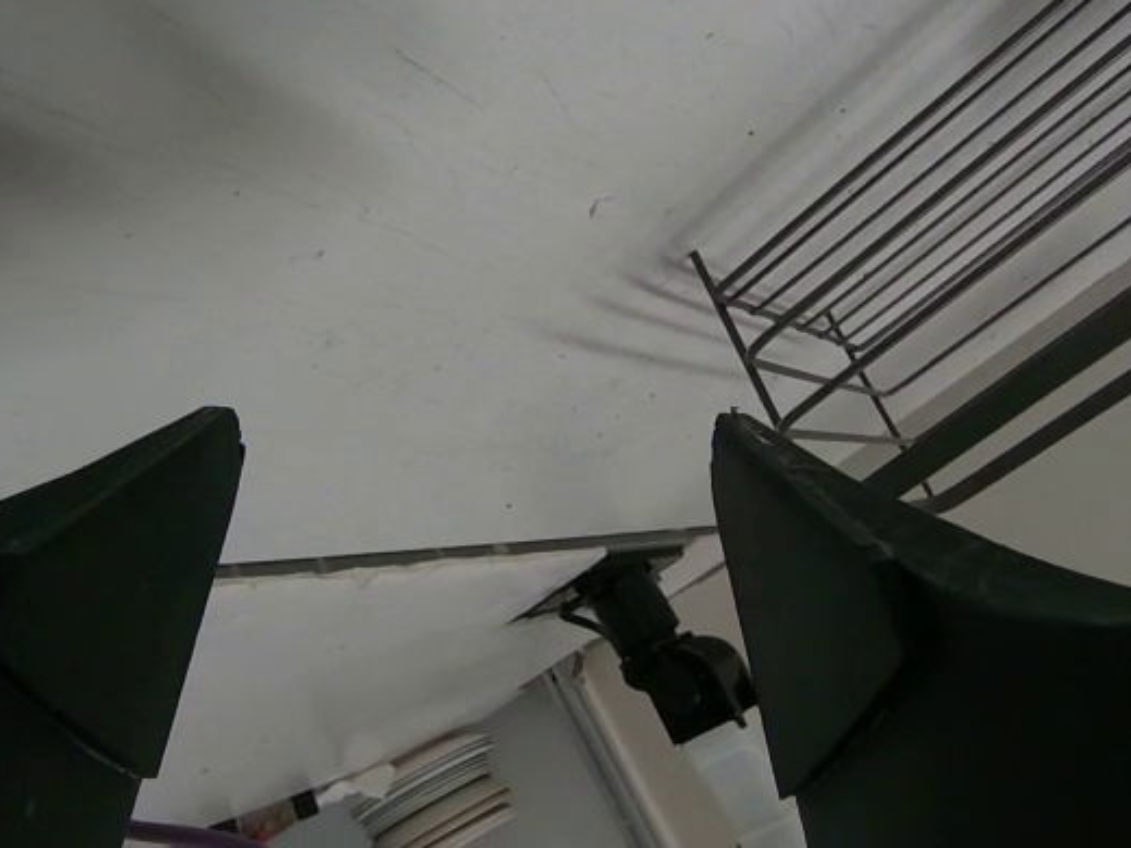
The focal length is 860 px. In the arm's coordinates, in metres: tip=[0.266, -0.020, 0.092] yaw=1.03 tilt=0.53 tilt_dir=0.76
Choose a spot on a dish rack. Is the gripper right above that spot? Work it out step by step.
Dish rack: pixel (1055, 129)
Spot straight below the gripper: (296, 134)
Gap right in the picture ≈ 0.345 m
Gap up in the picture ≈ -0.158 m
Picture right, in the arm's axes = (cos(yaw), sin(yaw)) = (cos(1.03), sin(1.03)) = (0.515, 0.857)
Picture up, in the arm's axes = (-sin(yaw), cos(yaw)) = (-0.857, 0.515)
Move = gap right · picture right + gap up · picture up = 0.345 · (0.515, 0.857) + (-0.158) · (-0.857, 0.515) = (0.313, 0.214) m
New position = tip + move = (0.266, -0.020) + (0.313, 0.214) = (0.579, 0.194) m
Length of the move = √(0.313² + 0.214²) = 0.379 m
Lined up (within 0.02 m)? 0.379 ≥ 0.02, so no
